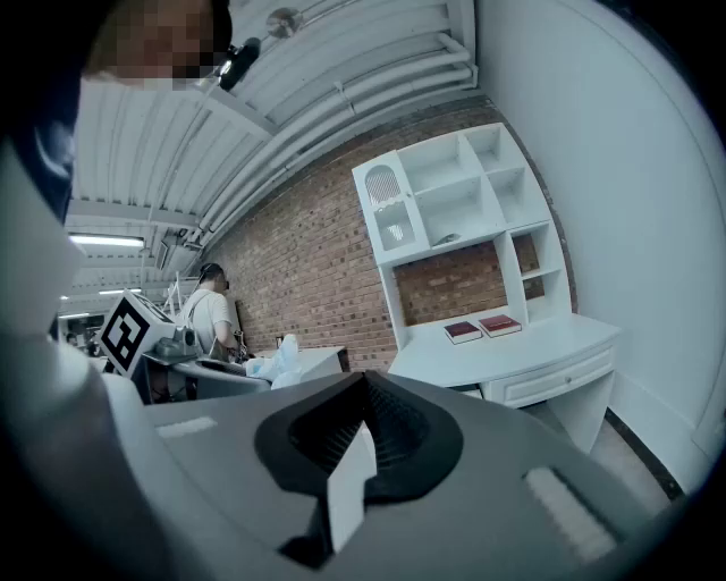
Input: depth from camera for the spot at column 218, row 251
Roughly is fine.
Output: 226 centimetres from the camera.
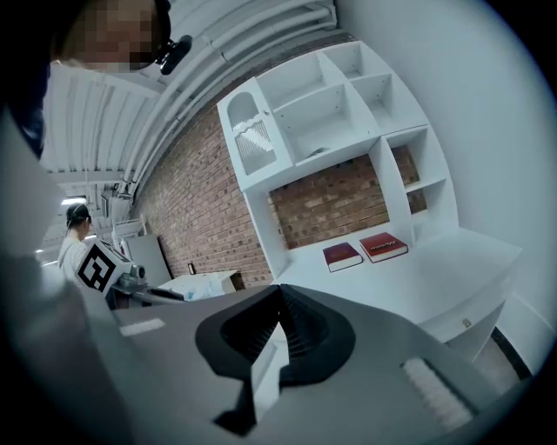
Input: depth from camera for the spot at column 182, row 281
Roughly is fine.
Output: 126 centimetres from the camera.
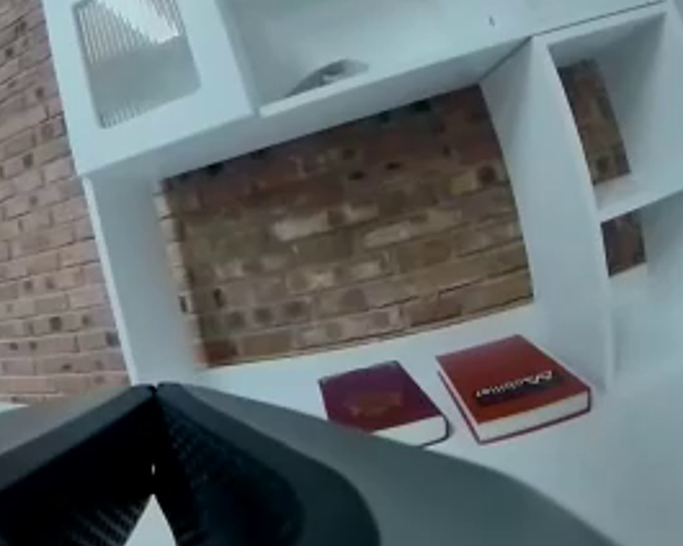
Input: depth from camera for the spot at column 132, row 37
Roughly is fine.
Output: 45 centimetres from the camera.
